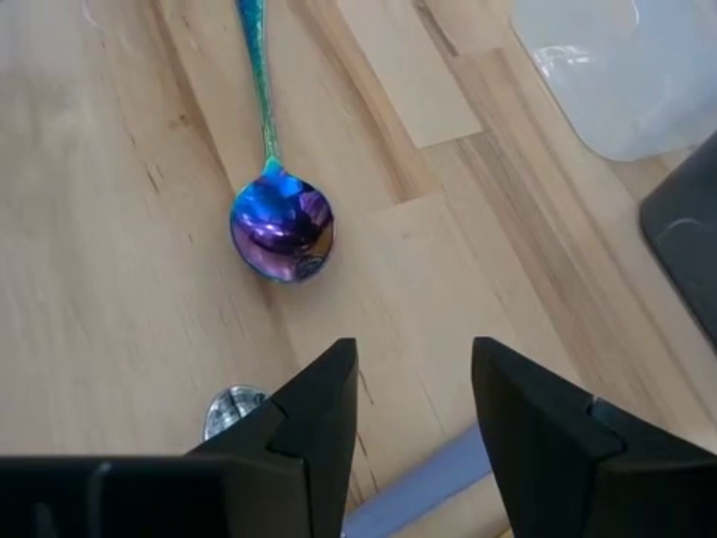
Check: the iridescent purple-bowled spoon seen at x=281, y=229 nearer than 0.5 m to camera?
Yes.
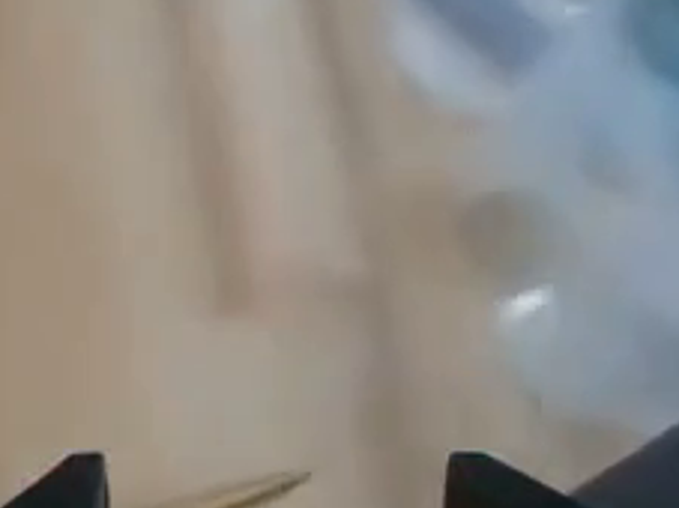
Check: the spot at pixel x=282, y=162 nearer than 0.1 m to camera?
No.
